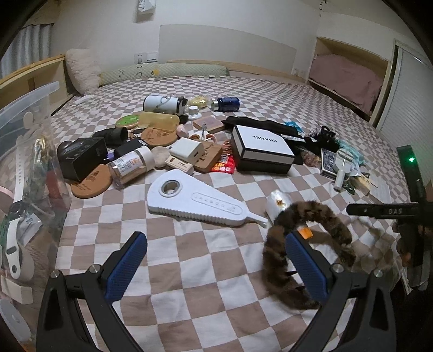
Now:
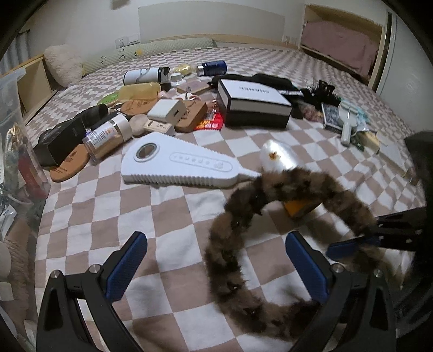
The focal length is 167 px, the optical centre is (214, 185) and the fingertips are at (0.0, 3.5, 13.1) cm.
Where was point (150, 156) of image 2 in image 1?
[174, 193]
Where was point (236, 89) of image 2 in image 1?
[249, 138]
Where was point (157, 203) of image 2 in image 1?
[180, 234]
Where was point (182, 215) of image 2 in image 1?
[201, 245]
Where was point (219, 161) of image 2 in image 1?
[231, 205]
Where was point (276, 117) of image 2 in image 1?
[280, 165]
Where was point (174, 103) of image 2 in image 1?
[195, 145]
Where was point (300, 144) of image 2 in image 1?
[298, 190]
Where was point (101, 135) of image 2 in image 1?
[127, 164]
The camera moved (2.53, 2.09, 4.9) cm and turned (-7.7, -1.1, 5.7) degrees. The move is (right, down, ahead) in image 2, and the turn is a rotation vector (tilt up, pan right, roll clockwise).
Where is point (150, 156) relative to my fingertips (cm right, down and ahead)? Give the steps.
Same point in image 1: (174, 193)
Lens distortion: too large to triangulate
Estimated depth ≈ 19.8 cm
Right of the camera ≈ -8.2 cm
Down from the camera ≈ -3.6 cm
From the fingertips = (right, down, depth) - fingertips = (-8.2, -3.6, 19.8) - (0.0, 3.5, 13.1) = (-8.2, -7.1, 6.7) cm
Between the fingers? no
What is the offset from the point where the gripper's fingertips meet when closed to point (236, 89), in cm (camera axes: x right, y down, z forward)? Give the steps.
Same point in image 1: (249, 138)
Lens distortion: too large to triangulate
Estimated depth ≈ 24.0 cm
Right of the camera ≈ 3.6 cm
Down from the camera ≈ -15.8 cm
From the fingertips = (right, down, depth) - fingertips = (3.6, -15.8, 24.0) - (0.0, 3.5, 13.1) = (3.6, -19.3, 10.9) cm
Between the fingers? no
